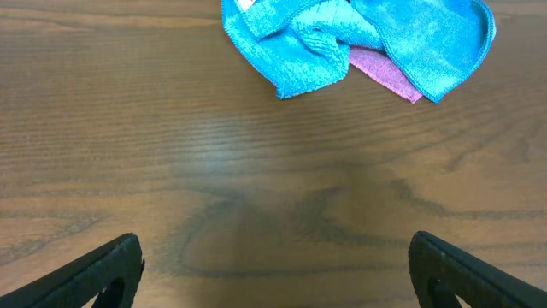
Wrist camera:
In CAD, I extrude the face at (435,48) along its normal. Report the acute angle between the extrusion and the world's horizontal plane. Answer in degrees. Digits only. 79
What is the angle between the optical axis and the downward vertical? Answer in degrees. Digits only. 29
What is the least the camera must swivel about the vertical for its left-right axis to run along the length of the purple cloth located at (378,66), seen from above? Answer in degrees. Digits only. 41
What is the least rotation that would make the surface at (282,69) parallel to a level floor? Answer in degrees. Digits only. 7
